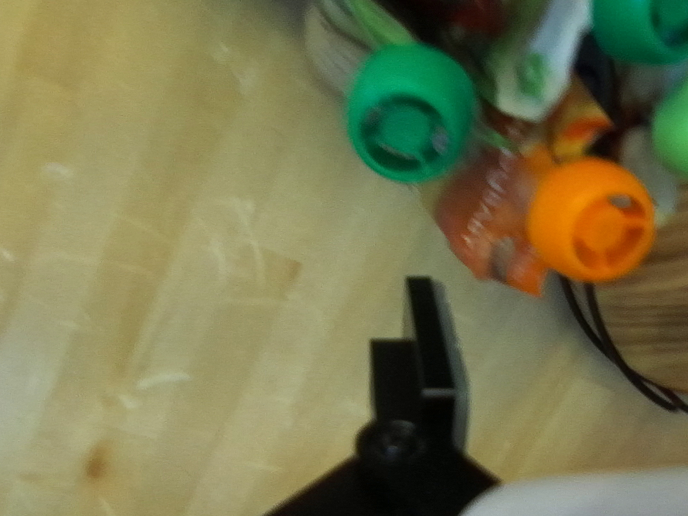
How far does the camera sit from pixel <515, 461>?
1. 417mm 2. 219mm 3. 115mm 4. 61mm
1. 417mm
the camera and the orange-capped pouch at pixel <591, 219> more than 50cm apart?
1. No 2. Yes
1. No
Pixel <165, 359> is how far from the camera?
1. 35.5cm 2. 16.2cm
1. 35.5cm
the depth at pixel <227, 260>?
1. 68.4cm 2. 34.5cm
2. 34.5cm
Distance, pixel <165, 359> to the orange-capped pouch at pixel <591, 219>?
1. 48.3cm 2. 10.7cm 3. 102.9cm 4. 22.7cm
4. 22.7cm
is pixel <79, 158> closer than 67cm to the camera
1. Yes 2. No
1. Yes
